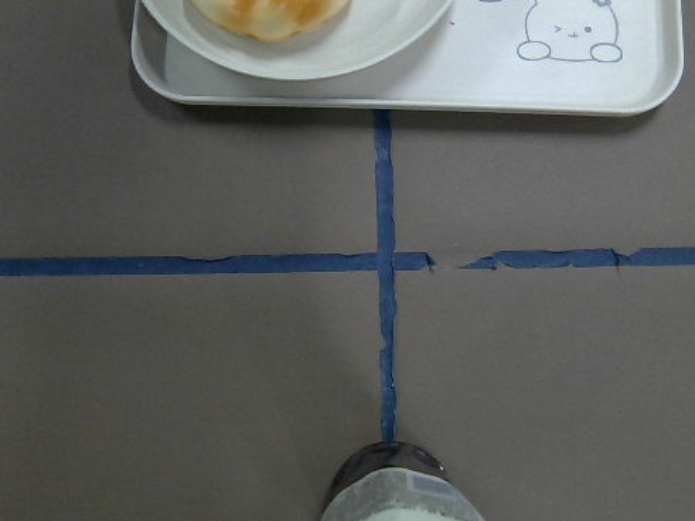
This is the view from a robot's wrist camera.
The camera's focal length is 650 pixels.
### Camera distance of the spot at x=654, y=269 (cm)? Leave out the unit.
35.4

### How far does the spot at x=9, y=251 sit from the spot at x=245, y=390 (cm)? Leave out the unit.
15.3

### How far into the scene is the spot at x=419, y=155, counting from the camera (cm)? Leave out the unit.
36.9

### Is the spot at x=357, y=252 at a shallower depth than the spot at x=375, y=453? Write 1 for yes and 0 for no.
0

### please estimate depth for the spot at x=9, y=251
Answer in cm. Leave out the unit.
36.8

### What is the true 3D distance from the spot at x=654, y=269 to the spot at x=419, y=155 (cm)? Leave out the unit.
14.4

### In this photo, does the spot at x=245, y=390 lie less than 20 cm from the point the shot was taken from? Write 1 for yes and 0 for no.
0

